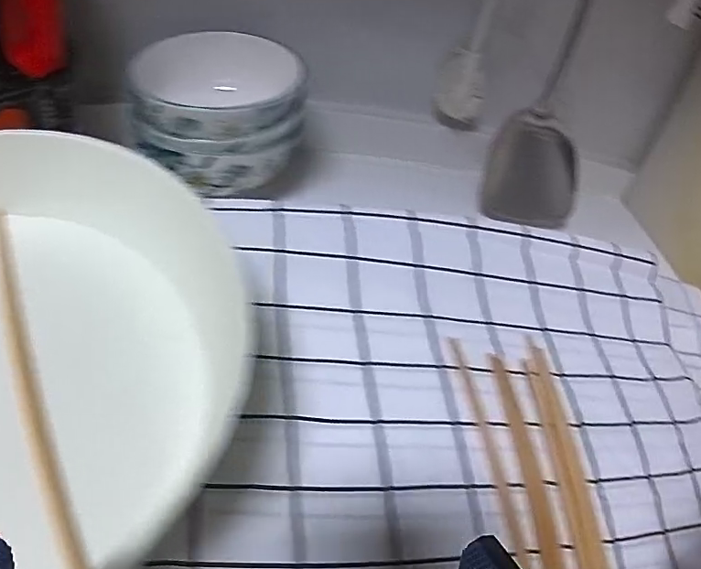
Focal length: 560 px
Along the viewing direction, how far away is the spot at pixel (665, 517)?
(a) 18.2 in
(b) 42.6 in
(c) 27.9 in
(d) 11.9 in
(d) 11.9 in
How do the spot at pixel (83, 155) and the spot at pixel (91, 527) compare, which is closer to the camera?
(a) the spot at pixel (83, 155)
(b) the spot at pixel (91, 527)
(b) the spot at pixel (91, 527)
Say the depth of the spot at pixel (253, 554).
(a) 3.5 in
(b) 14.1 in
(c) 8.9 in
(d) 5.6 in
(c) 8.9 in
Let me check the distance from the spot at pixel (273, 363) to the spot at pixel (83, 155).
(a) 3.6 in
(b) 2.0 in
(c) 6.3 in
(c) 6.3 in
